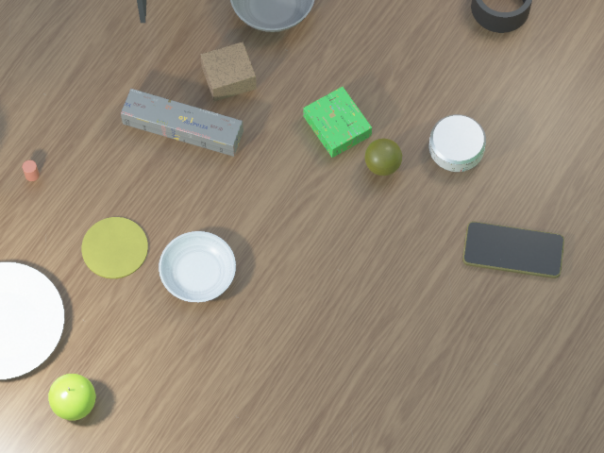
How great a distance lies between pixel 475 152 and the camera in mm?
2611

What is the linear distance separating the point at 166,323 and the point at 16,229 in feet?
0.901

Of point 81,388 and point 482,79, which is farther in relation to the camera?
point 482,79

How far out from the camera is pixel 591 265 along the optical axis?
257.4cm

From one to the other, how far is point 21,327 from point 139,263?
0.197 meters

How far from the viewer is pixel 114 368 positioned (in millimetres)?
2509

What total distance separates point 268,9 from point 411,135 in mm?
314

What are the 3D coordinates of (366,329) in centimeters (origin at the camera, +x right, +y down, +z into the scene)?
(9.5, 15.1, 253.3)

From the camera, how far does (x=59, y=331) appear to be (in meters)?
2.507

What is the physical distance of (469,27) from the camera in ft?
8.986

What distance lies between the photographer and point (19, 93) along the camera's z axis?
105.94 inches

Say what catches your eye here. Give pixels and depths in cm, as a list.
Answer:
- ball (383, 157): 258.7 cm
- box (228, 71): 266.0 cm

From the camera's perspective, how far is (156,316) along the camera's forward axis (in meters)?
2.541

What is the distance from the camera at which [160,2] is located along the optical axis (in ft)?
9.047

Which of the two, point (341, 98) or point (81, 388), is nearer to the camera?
point (81, 388)

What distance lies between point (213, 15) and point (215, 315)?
0.510 meters

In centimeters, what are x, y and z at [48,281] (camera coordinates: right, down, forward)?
(-37.2, 8.1, 253.9)
